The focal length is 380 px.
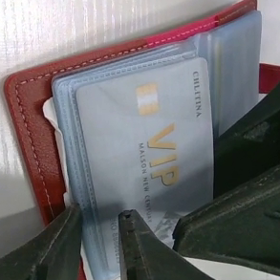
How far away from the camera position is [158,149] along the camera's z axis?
152mm

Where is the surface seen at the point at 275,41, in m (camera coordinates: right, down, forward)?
(0.094, -0.068, 0.273)

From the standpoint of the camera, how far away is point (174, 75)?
0.479ft

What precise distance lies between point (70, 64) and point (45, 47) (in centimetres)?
1.0

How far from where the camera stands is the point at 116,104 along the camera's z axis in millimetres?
139

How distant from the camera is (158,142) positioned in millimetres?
151

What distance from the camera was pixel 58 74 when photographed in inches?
5.18

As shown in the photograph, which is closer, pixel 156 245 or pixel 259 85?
pixel 156 245

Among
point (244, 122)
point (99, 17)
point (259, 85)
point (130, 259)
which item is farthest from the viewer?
point (259, 85)

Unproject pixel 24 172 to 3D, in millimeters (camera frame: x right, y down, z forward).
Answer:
(-41, 12, 131)

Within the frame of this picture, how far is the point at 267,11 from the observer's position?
0.256 metres

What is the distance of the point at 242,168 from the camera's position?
0.172m

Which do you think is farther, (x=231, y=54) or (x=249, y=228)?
(x=231, y=54)

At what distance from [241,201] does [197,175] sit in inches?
1.23

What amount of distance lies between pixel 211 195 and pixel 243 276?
6.47 inches

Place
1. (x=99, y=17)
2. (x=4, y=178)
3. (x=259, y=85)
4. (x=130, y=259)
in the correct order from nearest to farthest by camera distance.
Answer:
(x=130, y=259)
(x=4, y=178)
(x=99, y=17)
(x=259, y=85)

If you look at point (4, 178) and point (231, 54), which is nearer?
point (4, 178)

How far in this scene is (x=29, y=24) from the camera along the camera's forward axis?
0.125m

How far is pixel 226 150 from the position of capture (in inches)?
6.52

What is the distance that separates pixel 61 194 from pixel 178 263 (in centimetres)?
6.7

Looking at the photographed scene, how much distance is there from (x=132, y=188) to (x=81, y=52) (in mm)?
57

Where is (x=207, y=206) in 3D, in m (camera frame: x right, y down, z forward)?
(0.025, 0.025, 0.138)

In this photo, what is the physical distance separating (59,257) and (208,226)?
56 mm
